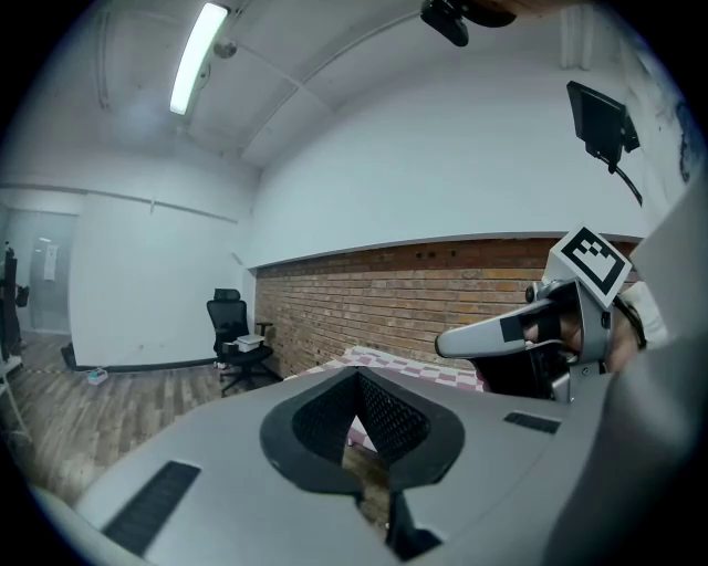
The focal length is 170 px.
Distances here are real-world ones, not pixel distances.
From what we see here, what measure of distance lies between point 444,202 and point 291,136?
87.27 inches

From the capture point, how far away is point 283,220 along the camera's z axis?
163.9 cm

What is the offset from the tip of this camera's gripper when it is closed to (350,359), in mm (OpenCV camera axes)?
(-33, 381, 800)

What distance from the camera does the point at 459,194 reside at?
2.289 feet

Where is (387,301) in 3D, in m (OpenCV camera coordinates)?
(0.211, 0.109, 1.048)

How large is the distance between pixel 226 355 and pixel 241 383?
0.500 meters

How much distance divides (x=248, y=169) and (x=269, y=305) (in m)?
2.273

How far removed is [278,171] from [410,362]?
103.00 inches

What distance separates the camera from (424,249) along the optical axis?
93.0 cm

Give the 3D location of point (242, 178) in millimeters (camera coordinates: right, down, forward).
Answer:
(-1786, -1696, 2124)

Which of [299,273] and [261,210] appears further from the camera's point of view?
[261,210]

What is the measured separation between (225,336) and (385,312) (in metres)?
1.784

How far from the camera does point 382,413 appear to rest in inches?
3.11

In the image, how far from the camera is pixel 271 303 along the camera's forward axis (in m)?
1.951

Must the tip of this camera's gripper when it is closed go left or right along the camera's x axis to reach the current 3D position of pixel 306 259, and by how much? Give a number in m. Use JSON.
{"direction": "left", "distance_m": 0.461}

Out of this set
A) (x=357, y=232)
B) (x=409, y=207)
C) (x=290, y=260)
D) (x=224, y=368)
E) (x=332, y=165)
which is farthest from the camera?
(x=224, y=368)

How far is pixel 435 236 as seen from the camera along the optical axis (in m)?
0.769

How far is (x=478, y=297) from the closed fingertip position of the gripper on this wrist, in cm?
89.0

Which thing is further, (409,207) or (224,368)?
(224,368)

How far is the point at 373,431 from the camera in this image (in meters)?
0.085

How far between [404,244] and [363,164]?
0.695 meters

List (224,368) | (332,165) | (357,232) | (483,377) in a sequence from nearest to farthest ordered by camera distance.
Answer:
(483,377) → (357,232) → (332,165) → (224,368)

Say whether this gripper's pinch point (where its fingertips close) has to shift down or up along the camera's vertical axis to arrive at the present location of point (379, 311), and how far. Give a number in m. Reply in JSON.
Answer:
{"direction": "down", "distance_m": 0.123}

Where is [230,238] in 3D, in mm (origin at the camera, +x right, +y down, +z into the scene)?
(-1823, -679, 2095)

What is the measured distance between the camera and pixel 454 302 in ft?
2.679

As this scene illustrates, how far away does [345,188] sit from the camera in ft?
3.752

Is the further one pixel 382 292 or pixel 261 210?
pixel 261 210
